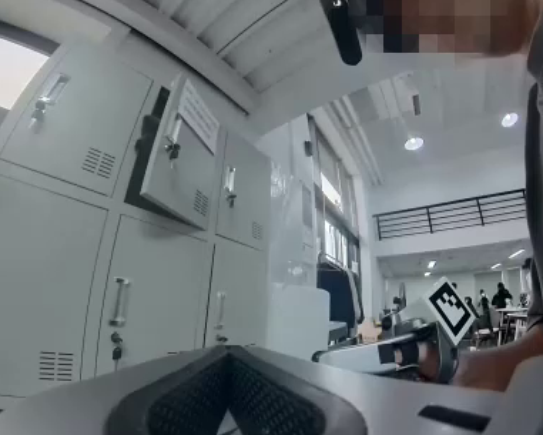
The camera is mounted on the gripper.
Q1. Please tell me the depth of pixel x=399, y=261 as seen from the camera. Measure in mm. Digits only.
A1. 5923

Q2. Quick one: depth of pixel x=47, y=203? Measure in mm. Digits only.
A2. 289

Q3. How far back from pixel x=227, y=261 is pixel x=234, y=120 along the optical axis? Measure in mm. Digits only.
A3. 1011

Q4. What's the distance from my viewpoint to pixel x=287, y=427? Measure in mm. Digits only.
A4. 61

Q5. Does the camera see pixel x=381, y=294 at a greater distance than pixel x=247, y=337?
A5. Yes.

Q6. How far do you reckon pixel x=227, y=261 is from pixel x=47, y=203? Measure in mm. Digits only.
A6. 518

